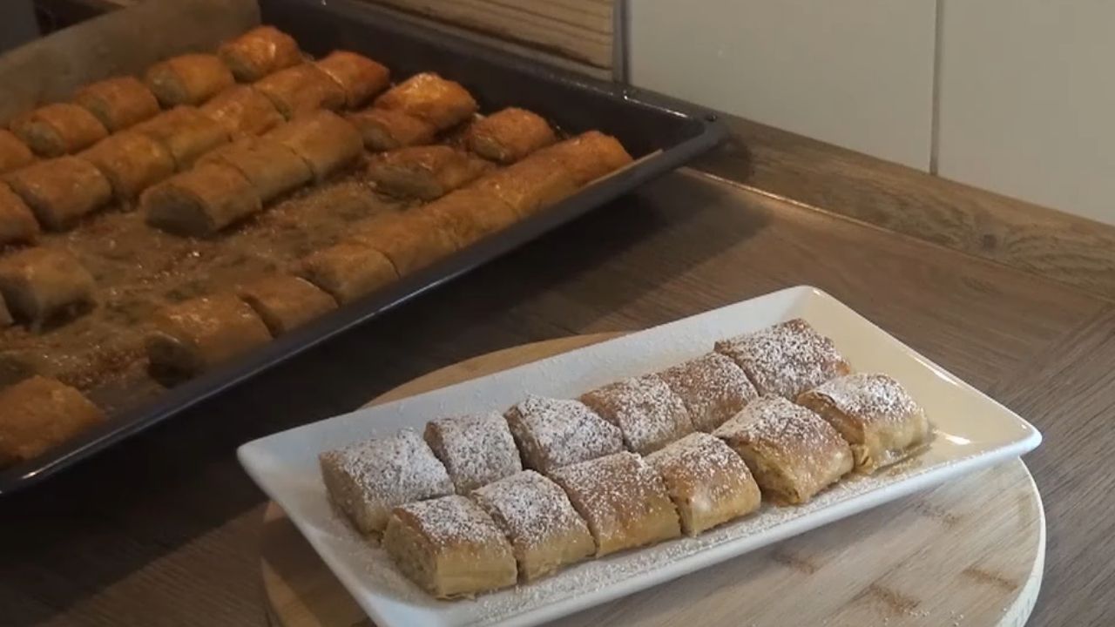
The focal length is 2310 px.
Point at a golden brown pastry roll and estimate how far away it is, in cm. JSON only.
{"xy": [787, 448], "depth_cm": 93.7}
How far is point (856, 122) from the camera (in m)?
1.228
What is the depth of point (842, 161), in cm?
123.8
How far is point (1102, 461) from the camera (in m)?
1.024
